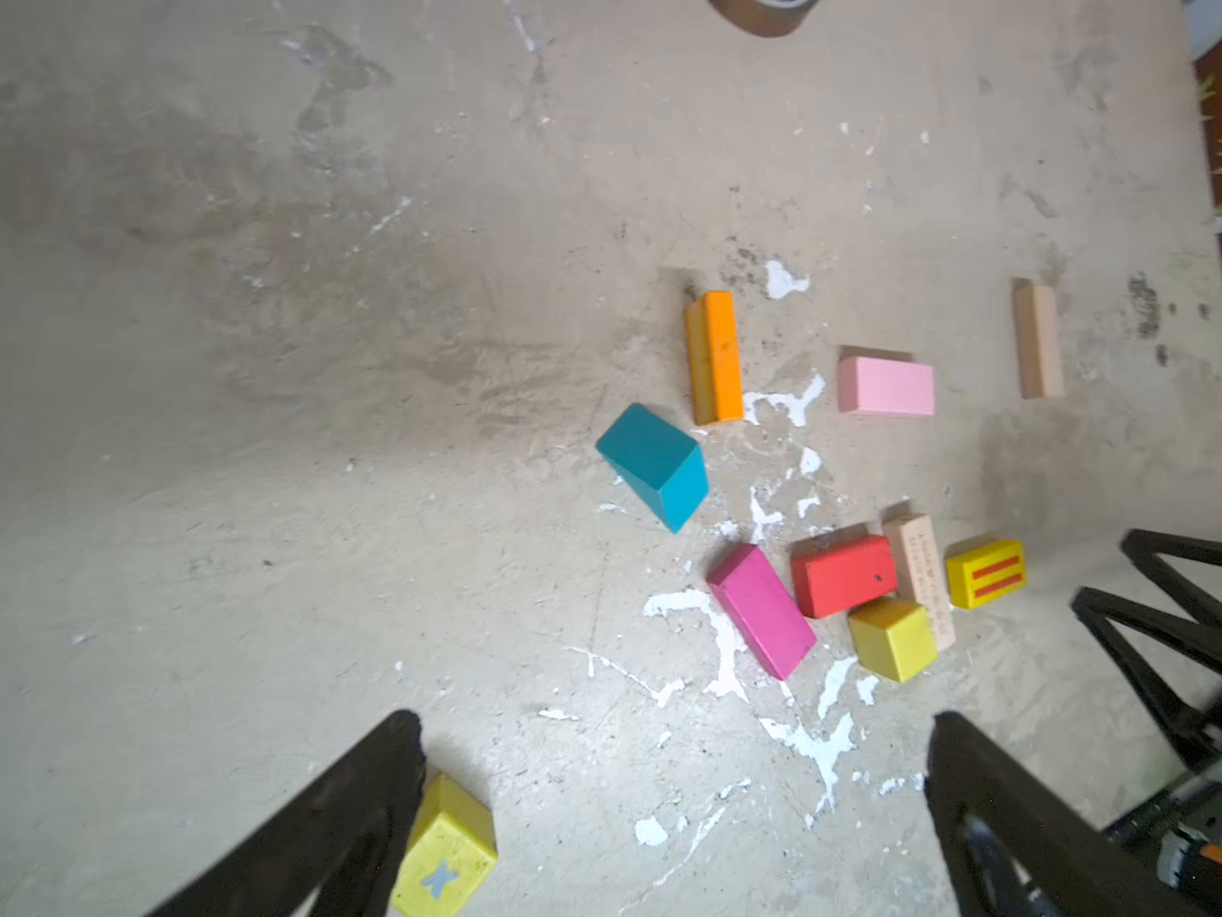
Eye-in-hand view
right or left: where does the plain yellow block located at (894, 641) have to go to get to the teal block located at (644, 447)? Left.
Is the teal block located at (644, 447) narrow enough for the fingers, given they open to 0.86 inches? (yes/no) No.
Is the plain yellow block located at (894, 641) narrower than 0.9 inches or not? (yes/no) No.
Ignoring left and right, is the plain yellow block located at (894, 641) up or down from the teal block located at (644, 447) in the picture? Down.
